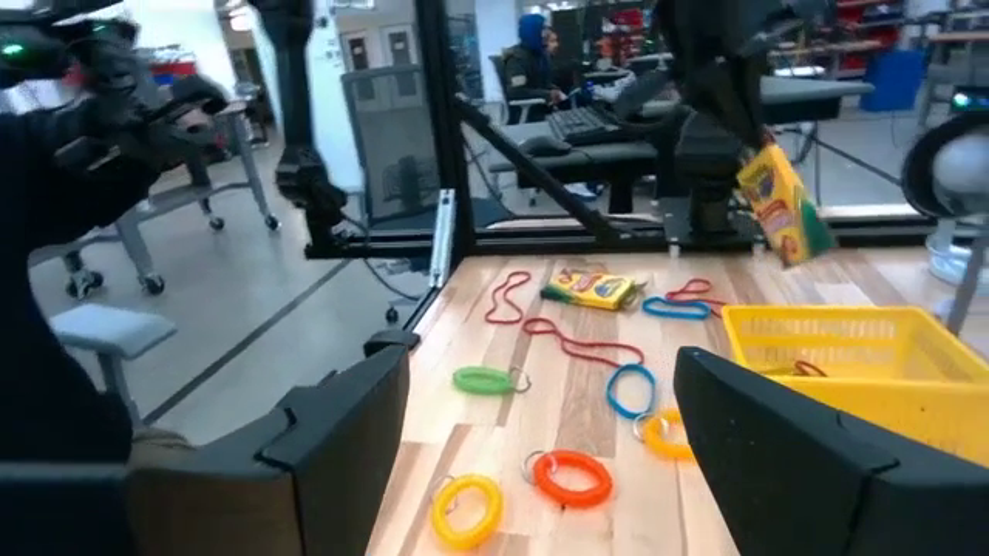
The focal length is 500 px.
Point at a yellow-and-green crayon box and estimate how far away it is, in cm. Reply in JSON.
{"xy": [770, 184], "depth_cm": 42.2}
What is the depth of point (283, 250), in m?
3.59
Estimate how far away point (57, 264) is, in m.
3.53
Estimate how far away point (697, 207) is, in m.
0.69
